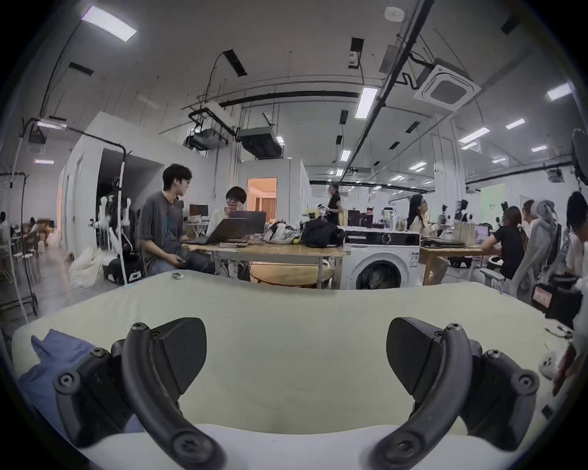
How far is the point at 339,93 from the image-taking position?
9.176 ft

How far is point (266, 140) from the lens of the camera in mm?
4662

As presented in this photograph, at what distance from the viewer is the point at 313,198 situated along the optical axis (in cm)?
776.6

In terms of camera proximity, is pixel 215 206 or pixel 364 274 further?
pixel 215 206

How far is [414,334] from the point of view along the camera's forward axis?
6.4 cm

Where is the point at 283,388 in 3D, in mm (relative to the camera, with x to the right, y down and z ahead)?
(-22, 302, 258)

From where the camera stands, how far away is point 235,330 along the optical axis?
0.446 metres

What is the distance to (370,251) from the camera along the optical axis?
1.083 metres

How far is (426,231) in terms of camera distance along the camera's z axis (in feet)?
5.401

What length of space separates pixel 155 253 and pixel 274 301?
1.033 meters

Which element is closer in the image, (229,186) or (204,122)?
(204,122)

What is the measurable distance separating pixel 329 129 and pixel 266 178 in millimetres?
3421

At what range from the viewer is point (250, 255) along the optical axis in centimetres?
111.3

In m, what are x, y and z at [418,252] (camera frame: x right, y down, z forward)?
(0.880, 0.118, 1.037)

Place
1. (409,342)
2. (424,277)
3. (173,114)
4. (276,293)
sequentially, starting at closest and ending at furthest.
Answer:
1. (409,342)
2. (276,293)
3. (424,277)
4. (173,114)

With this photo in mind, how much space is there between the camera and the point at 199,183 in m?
4.948

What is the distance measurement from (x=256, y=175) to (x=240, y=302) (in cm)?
598.3

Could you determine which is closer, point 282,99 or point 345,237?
point 345,237

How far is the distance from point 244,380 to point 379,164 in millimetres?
9265

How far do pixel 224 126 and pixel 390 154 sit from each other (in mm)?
7566

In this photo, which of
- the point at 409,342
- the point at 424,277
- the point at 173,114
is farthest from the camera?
the point at 173,114

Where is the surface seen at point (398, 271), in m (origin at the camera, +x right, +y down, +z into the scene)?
(0.745, 0.258, 1.084)

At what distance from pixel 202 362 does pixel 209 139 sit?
19.531 feet
